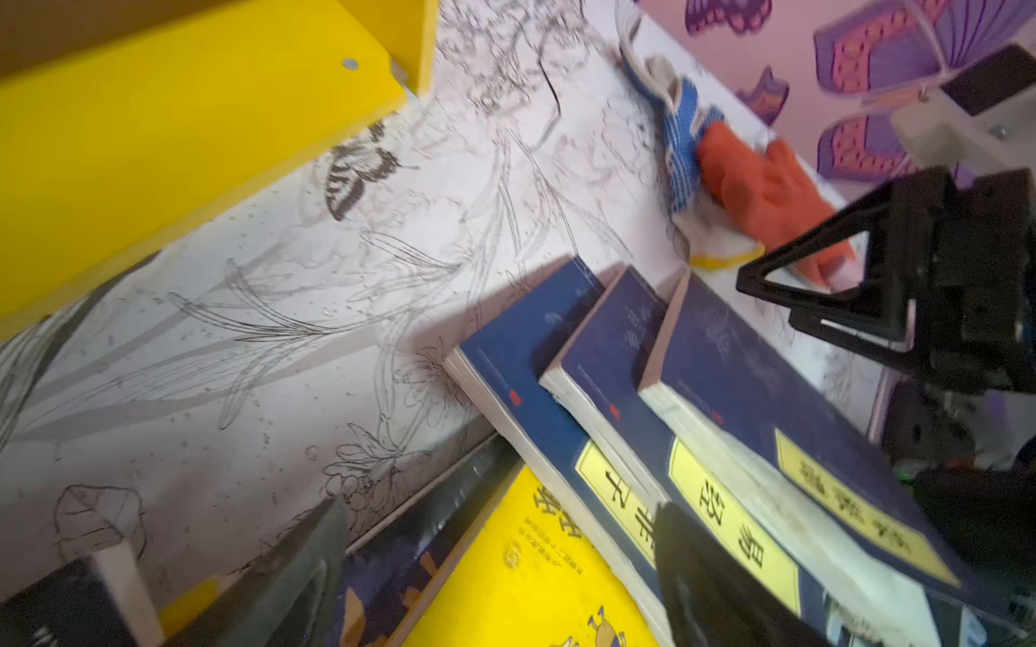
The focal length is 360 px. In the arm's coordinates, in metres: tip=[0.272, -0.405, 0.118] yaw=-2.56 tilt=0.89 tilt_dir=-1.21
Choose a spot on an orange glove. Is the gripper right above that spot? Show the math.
Orange glove: at (767, 185)
Where the gripper would land: (449, 506)
Offset right in the image ≈ 0.251 m
Offset up in the image ≈ 0.217 m
Image right, in the arm's axes = (cos(yaw), sin(yaw)) = (cos(-2.56), sin(-2.56)) = (-0.836, -0.549)
Image up, in the arm's axes = (-sin(yaw), cos(yaw)) = (0.549, -0.836)
Move = offset right × image right + offset up × image up = 0.251 × (-0.836, -0.549) + 0.217 × (0.549, -0.836) = (-0.091, -0.319) m
Target = tip + move = (0.272, -0.405) + (-0.091, -0.319) = (0.181, -0.724) m
Length of the move = √((-0.091)² + (-0.319)²) = 0.332 m
Lined up (within 0.02 m)? 0.332 ≥ 0.02, so no
